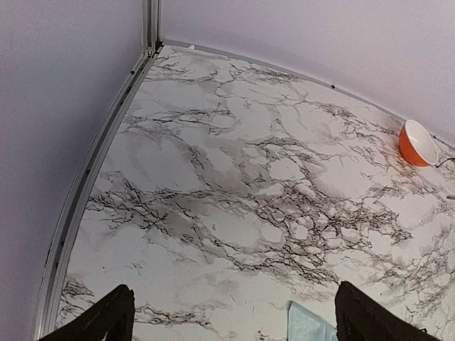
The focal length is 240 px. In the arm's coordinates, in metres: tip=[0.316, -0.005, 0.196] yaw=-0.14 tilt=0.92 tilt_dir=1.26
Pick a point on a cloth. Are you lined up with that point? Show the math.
Cloth: pixel (306, 326)
Going straight down, the gripper lands at: (199, 292)
Offset right in the image ≈ 0.137 m
Offset up in the image ≈ -0.053 m
Image right, in the arm's axes = (cos(yaw), sin(yaw)) = (cos(-0.14), sin(-0.14)) = (0.990, -0.140)
Image up, in the arm's axes = (-sin(yaw), cos(yaw)) = (0.140, 0.990)
Move = offset right × image right + offset up × image up = 0.137 × (0.990, -0.140) + (-0.053) × (0.140, 0.990) = (0.128, -0.072) m
New position = tip + move = (0.316, -0.005) + (0.128, -0.072) = (0.444, -0.077) m
Distance to move = √(0.128² + (-0.072)²) = 0.147 m
Lined up (within 0.02 m)? 0.147 ≥ 0.02, so no
